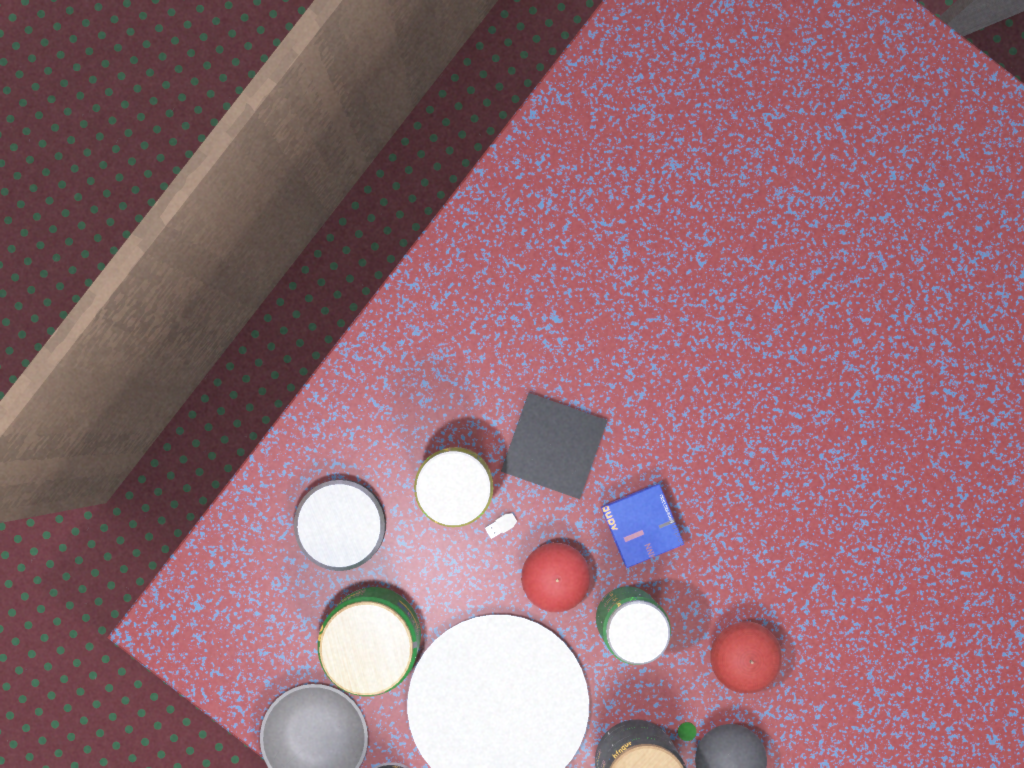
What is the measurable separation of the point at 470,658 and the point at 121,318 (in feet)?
1.524

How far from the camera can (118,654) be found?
256.7cm

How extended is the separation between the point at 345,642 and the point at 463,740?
7.71 inches

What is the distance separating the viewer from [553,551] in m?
1.791

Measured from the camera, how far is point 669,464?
184.4 centimetres

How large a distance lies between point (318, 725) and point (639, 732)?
1.011 feet

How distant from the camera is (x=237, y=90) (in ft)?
8.489

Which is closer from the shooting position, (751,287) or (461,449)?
(461,449)

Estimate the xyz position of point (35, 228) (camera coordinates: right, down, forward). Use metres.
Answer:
(-0.636, -0.207, 2.579)

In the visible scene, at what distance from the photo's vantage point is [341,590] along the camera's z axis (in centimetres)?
183.7

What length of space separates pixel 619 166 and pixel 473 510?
375 millimetres

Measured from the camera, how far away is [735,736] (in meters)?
1.784

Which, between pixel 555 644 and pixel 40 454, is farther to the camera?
pixel 40 454

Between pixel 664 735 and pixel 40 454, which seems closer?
pixel 664 735

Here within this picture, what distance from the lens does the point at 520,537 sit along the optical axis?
6.038 ft

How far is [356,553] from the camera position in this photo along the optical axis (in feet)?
5.915

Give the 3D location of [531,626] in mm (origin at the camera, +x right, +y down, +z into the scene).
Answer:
(18, 229, 1822)
